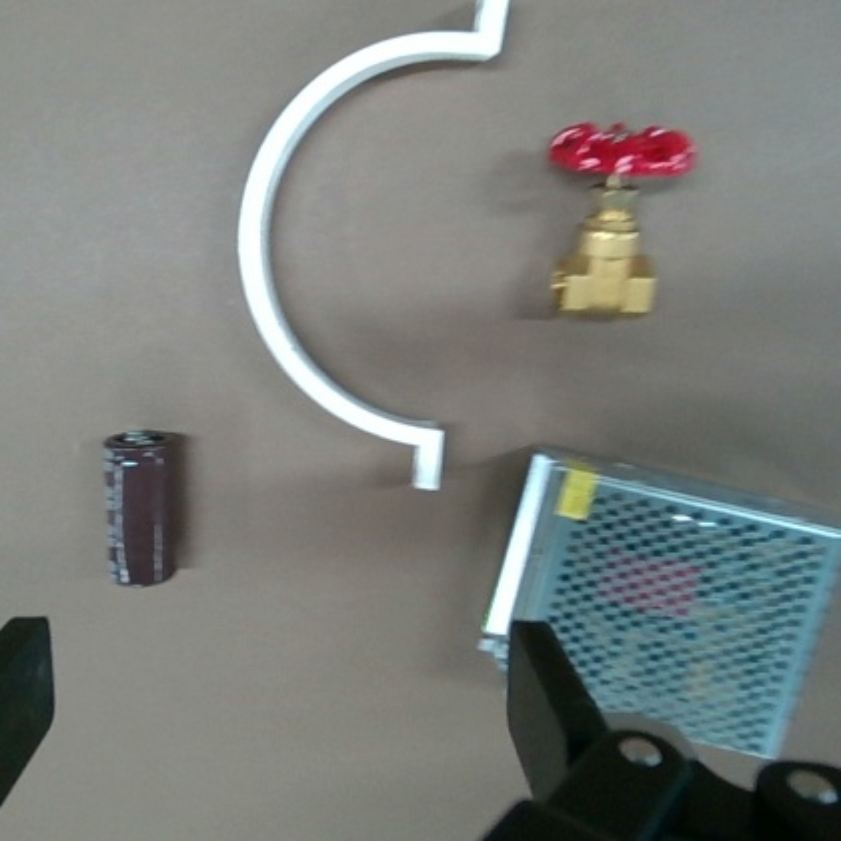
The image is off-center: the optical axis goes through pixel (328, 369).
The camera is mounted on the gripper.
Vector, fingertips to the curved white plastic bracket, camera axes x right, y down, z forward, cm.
(6.7, -18.5, 12.8)
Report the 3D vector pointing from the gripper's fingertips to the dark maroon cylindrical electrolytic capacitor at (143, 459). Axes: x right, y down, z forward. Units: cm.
(-6.7, -2.4, 15.9)
